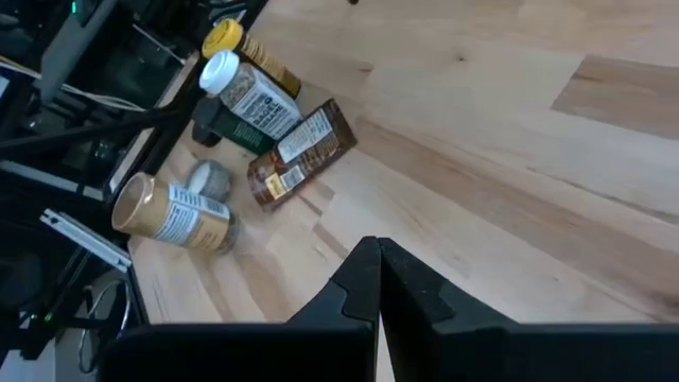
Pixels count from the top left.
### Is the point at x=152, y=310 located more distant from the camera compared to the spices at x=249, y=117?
yep

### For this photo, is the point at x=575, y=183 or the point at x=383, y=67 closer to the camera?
the point at x=575, y=183

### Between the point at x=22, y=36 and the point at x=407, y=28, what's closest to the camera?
the point at x=407, y=28

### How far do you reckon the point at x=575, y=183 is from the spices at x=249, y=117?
0.292 m

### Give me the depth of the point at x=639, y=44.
0.213 m

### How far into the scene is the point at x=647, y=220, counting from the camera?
0.179 m

